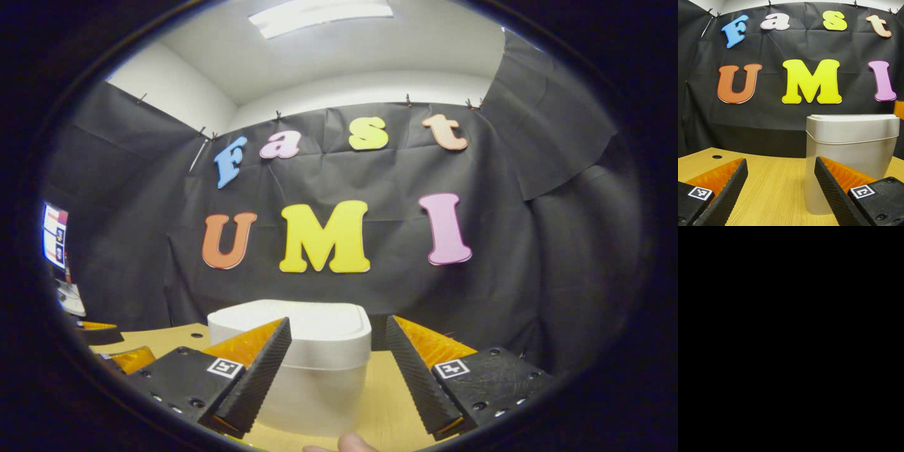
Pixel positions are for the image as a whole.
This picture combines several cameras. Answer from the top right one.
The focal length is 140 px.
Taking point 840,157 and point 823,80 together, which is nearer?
point 840,157

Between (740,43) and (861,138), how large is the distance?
949 mm

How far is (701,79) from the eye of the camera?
0.728m

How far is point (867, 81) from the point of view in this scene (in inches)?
27.18

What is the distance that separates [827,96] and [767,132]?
0.382 meters

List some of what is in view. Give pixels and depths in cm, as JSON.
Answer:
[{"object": "desk", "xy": [767, 198], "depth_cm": 31.9}, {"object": "bin", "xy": [852, 151], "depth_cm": 21.1}]

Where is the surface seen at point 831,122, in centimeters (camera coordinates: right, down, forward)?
(6.5, 1.8, 21.1)

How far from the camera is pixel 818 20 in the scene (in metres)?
0.757

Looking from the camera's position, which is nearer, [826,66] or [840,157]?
[840,157]

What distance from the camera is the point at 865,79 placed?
692 millimetres

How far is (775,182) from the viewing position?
0.420 metres

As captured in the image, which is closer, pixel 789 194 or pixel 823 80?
pixel 789 194

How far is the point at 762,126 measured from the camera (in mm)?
707

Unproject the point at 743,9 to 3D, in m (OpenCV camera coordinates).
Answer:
(-0.395, -0.991, 0.799)

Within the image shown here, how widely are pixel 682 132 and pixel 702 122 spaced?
0.618 feet

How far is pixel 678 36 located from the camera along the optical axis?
539 millimetres

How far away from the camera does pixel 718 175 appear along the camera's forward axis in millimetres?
99

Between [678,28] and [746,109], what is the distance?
0.816 meters
